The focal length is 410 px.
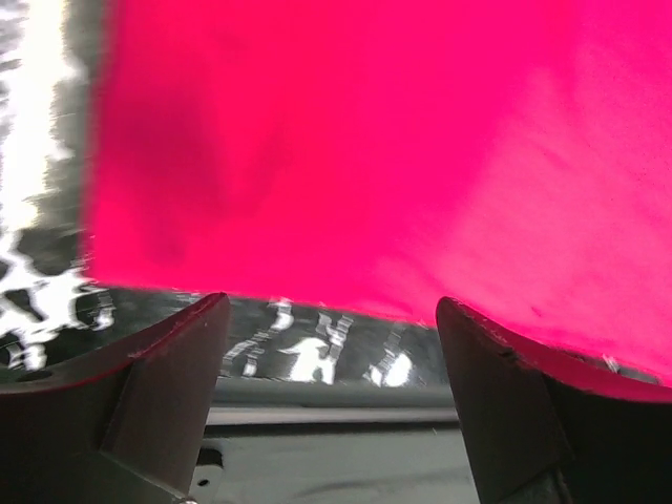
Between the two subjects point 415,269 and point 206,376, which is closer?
point 206,376

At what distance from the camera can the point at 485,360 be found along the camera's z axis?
0.349ft

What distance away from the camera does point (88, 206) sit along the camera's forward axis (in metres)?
0.145

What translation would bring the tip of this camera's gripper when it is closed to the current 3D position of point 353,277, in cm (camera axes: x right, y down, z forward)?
(1.0, -0.9, 5.3)

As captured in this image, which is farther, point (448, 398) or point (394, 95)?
point (448, 398)

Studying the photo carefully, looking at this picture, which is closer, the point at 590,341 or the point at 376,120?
the point at 376,120

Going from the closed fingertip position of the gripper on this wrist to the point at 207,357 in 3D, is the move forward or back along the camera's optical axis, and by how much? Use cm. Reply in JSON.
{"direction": "back", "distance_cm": 2.2}

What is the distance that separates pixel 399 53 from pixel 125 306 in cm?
15.0

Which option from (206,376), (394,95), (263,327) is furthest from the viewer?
(263,327)

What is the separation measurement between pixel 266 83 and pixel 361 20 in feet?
0.135

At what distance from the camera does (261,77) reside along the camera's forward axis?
0.472 ft

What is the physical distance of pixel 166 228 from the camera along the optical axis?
0.159 metres

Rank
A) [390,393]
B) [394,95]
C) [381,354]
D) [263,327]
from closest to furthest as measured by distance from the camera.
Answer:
[394,95], [263,327], [381,354], [390,393]

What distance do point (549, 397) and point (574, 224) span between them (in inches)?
7.84

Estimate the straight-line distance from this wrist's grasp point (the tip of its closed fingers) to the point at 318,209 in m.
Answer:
0.049

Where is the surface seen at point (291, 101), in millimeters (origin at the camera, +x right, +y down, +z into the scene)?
(-17, -57, 151)

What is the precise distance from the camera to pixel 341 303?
20.9 cm

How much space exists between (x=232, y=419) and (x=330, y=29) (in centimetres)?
19.9

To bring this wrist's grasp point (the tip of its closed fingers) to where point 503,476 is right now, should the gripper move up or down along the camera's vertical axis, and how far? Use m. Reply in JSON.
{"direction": "down", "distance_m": 0.032}

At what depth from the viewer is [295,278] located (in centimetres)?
19.1

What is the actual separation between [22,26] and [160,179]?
0.056 metres

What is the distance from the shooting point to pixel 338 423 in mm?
262

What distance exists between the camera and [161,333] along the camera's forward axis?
0.342 feet

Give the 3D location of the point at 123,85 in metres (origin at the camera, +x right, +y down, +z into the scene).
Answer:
(-0.069, -0.055, 0.131)

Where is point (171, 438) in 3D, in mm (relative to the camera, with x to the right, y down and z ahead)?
(-41, 45, 101)

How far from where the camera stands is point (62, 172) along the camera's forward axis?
0.449ft

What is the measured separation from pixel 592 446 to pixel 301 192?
13.3cm
